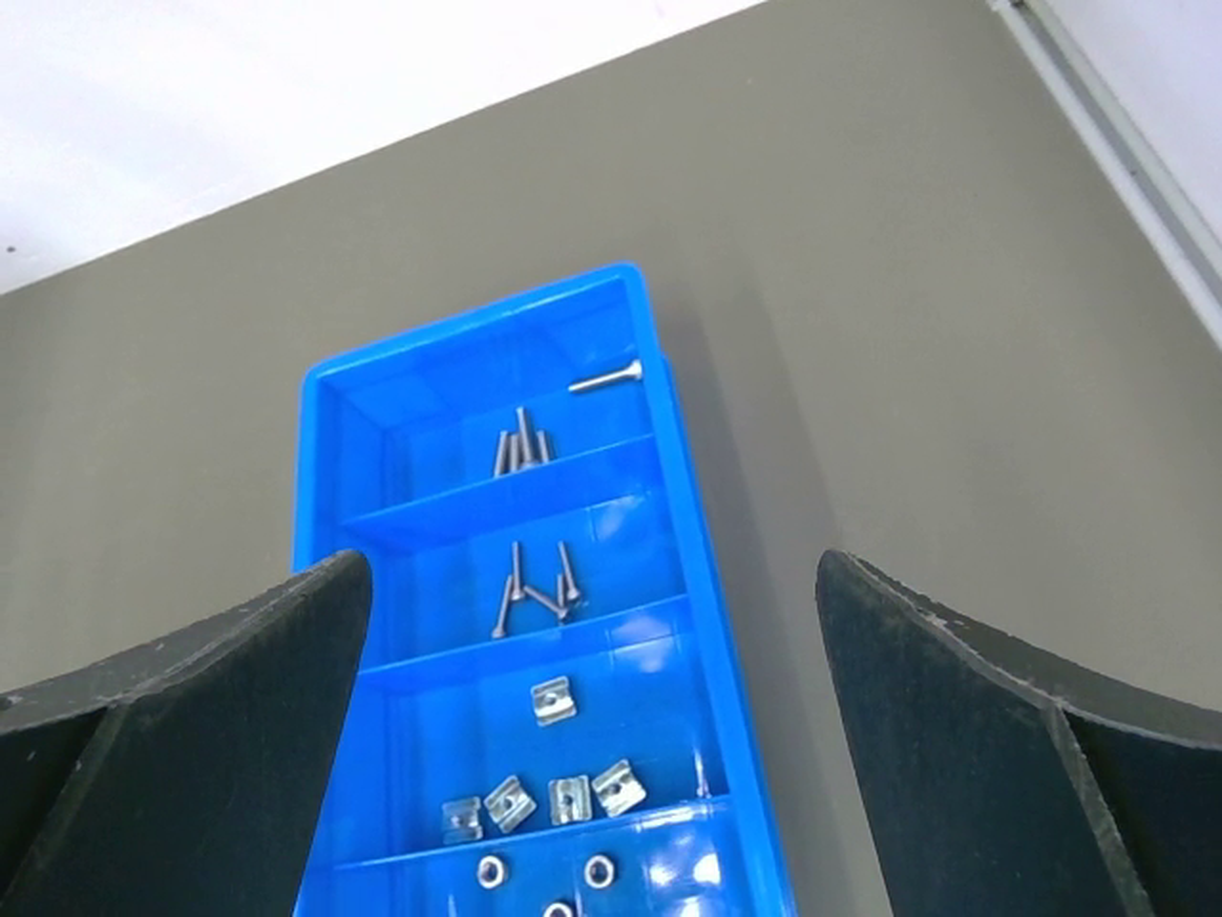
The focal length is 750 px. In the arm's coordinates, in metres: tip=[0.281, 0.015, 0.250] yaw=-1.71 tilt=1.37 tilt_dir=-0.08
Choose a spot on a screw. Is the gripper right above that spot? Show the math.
Screw: at (621, 377)
Where the gripper would land: (720, 704)
Gap right in the image ≈ -0.057 m
Gap up in the image ≈ 0.204 m
Image right, in the arm's axes = (cos(yaw), sin(yaw)) = (cos(-1.71), sin(-1.71)) = (-0.139, -0.990)
Image up, in the arm's axes = (-sin(yaw), cos(yaw)) = (0.990, -0.139)
Move = gap right × image right + gap up × image up = -0.057 × (-0.139, -0.990) + 0.204 × (0.990, -0.139) = (0.210, 0.028) m
Target = tip + move = (0.281, 0.015) + (0.210, 0.028) = (0.491, 0.043) m
Length of the move = √(0.210² + 0.028²) = 0.212 m
Lined up (within 0.02 m)? 0.212 ≥ 0.02, so no
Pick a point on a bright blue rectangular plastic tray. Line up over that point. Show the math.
Bright blue rectangular plastic tray: at (405, 415)
Where the gripper would land: (720, 704)
Gap right in the image ≈ -0.189 m
Gap up in the image ≈ 0.192 m
Image right, in the arm's axes = (cos(yaw), sin(yaw)) = (cos(-1.71), sin(-1.71)) = (-0.139, -0.990)
Image up, in the arm's axes = (-sin(yaw), cos(yaw)) = (0.990, -0.139)
Move = gap right × image right + gap up × image up = -0.189 × (-0.139, -0.990) + 0.192 × (0.990, -0.139) = (0.216, 0.160) m
Target = tip + move = (0.281, 0.015) + (0.216, 0.160) = (0.497, 0.175) m
Length of the move = √(0.216² + 0.160²) = 0.269 m
Lined up before the move (within 0.02 m)? 0.269 ≥ 0.02, so no
